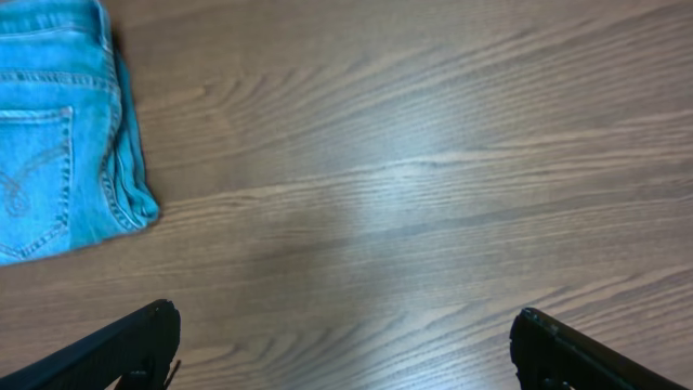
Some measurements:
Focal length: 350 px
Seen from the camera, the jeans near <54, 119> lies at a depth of 33.6 cm.
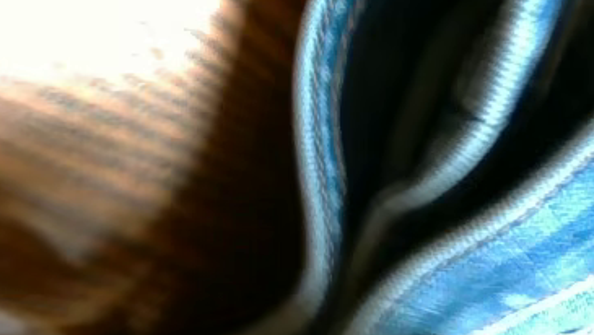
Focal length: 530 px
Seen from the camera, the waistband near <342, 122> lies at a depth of 8.8 cm.
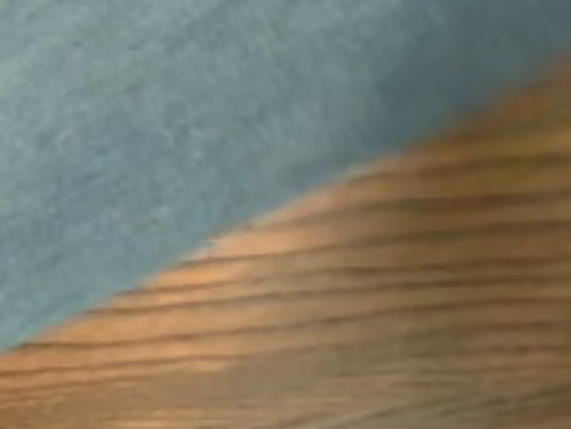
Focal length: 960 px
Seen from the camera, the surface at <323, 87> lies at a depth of 27.4 cm.
